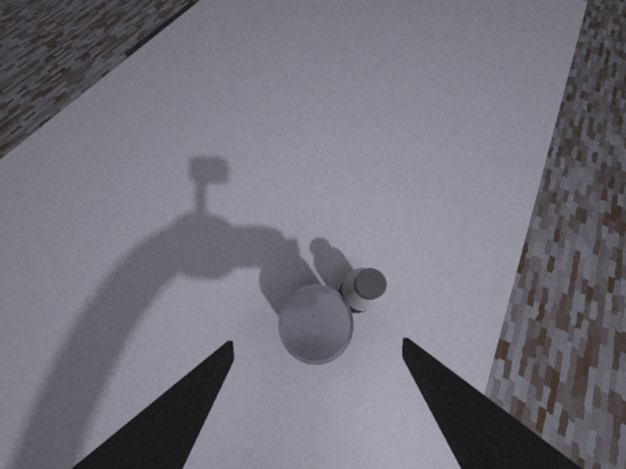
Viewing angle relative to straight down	21 deg
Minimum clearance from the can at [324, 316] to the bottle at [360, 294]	0.004 m
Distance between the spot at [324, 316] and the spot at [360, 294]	0.041 m
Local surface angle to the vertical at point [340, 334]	90 deg
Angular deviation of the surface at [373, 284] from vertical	90 deg
